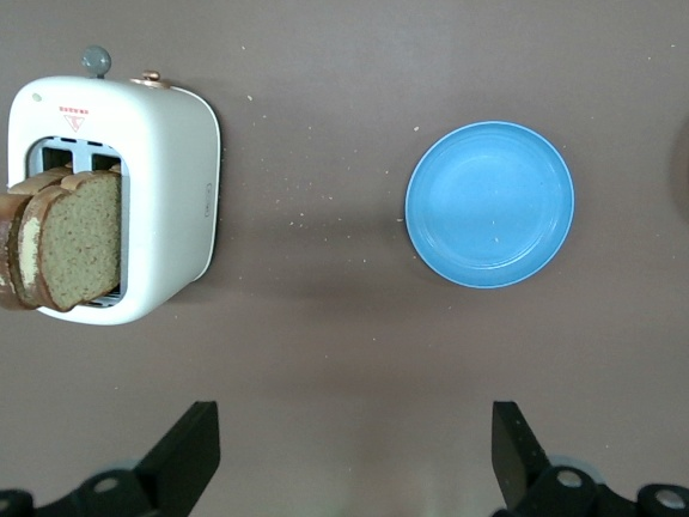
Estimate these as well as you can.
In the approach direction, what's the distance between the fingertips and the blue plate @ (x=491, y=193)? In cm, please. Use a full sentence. The forward offset of the blue plate @ (x=491, y=193) from the gripper's fingertips along the tool axis is 40.3 centimetres.
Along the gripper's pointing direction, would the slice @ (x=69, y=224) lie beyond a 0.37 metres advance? No
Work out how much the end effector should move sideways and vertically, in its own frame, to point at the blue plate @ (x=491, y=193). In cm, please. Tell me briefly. Go 13.5 centimetres right and 7.7 centimetres up.
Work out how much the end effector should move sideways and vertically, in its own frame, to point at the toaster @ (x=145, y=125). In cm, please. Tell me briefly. Go 19.4 centimetres left and 13.5 centimetres up.
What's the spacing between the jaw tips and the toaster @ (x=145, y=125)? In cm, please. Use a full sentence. Distance from the claw tips to the toaster @ (x=145, y=125) is estimated at 33.5 centimetres.
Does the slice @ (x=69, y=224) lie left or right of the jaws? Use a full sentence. From the hand's current position, the slice @ (x=69, y=224) is to the left.
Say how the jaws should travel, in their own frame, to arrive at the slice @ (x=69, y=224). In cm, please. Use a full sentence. The gripper should go 24.0 centimetres left, 5.3 centimetres up and 20.3 centimetres forward.
